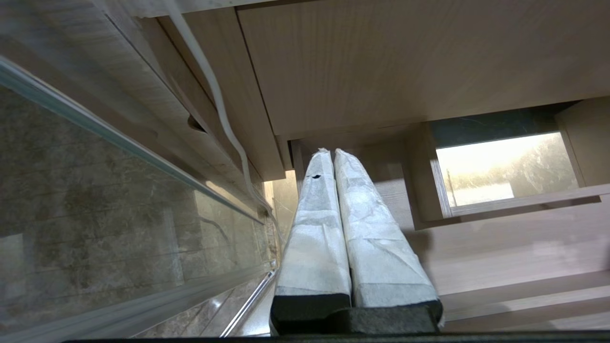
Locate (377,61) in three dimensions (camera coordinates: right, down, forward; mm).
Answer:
(67, -105, 284)

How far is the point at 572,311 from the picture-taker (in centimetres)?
44.7

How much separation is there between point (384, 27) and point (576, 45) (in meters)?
0.221

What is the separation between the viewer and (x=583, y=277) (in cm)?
54.2

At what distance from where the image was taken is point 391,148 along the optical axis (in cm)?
61.7

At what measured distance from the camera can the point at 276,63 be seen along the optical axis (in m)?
0.266

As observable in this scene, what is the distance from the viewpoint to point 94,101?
0.607 ft

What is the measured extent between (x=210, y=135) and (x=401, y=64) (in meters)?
0.195

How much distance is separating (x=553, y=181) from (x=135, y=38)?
74.3 cm

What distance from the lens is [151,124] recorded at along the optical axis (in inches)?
9.59

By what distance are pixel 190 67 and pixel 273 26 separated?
3.19 inches

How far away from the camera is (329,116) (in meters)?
0.392

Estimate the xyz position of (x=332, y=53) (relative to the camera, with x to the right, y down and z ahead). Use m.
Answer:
(0.024, -0.103, 0.262)

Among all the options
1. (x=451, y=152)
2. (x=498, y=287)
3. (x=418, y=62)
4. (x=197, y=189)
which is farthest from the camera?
(x=451, y=152)

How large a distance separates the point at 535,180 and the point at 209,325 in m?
0.772

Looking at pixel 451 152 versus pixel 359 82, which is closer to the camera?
pixel 359 82

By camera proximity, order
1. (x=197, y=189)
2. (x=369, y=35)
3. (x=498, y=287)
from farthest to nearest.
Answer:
(x=498, y=287) → (x=197, y=189) → (x=369, y=35)

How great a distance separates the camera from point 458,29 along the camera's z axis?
0.835 feet

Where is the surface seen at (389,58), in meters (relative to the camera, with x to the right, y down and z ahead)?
(0.077, -0.106, 0.282)

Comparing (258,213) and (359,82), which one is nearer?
(359,82)

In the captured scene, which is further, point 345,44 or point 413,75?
point 413,75

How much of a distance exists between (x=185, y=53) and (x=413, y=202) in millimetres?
487

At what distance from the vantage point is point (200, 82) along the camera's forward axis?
0.279m
